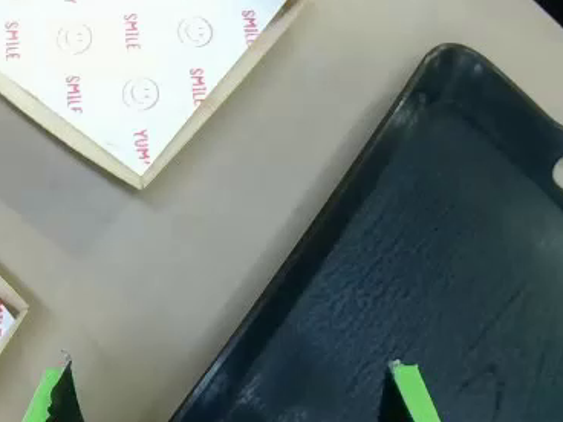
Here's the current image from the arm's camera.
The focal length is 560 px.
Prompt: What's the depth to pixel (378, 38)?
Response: About 29.4 cm

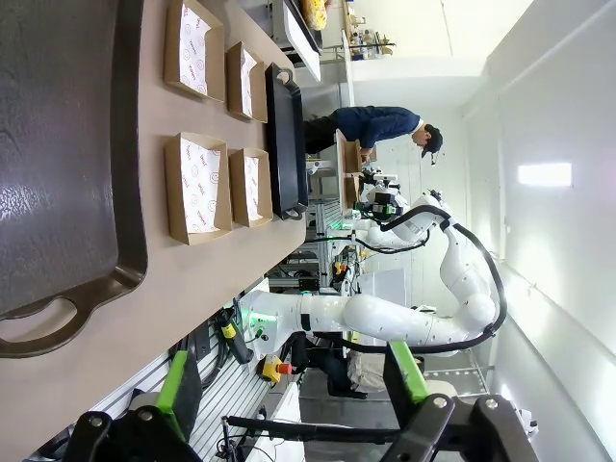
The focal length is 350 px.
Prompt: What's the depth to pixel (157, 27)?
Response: About 38.5 cm

